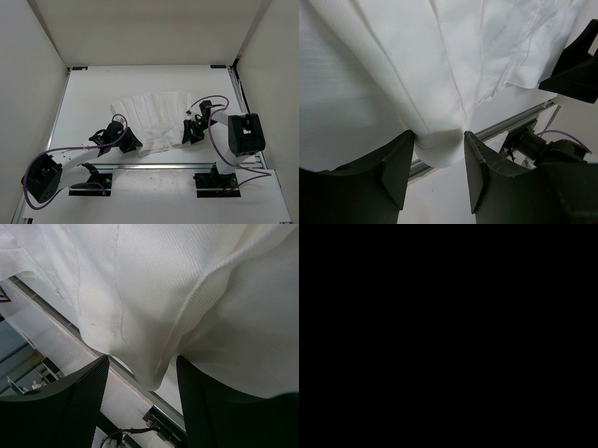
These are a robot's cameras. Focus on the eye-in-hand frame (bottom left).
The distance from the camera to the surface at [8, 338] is 150 inches.
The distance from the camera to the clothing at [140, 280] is 4 inches.
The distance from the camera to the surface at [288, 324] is 3 inches.
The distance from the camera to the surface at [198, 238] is 3 inches.
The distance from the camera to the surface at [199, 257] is 3 inches.
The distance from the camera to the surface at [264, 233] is 2 inches.
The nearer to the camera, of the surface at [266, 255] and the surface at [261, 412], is the surface at [261, 412].
